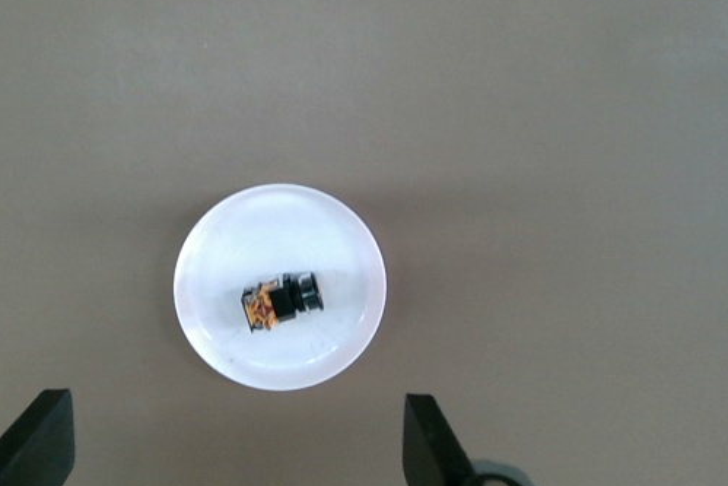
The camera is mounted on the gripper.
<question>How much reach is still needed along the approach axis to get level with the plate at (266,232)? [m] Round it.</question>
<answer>0.34</answer>
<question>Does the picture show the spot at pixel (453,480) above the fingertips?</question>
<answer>no</answer>
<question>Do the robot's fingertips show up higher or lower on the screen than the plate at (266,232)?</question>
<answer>lower</answer>
